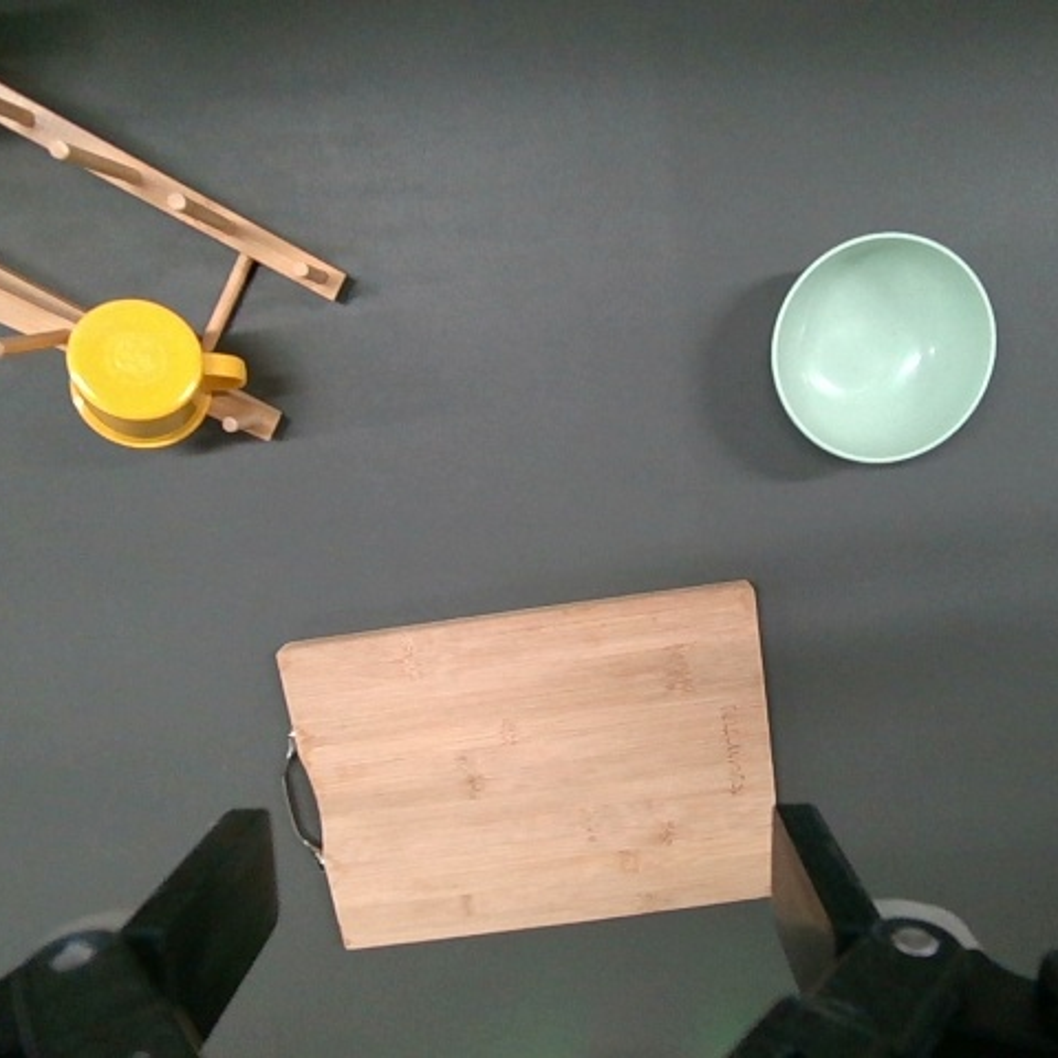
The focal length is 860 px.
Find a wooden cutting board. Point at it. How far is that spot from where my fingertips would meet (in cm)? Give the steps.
Where the fingertips would meet: at (526, 861), depth: about 16.4 cm
Wooden cutting board: at (552, 765), depth: about 60.8 cm
Ahead = object depth - fingertip depth = 60.8 - 16.4 = 44.4 cm
Right of the fingertips: about -0.9 cm
Down from the fingertips: about 10.0 cm
Distance = sqrt(ahead^2 + right^2 + down^2) = sqrt(44.4^2 + (-0.9)^2 + 10.0^2) = 45.5 cm
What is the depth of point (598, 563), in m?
0.592
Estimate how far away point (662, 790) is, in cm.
61.2
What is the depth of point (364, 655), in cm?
59.1
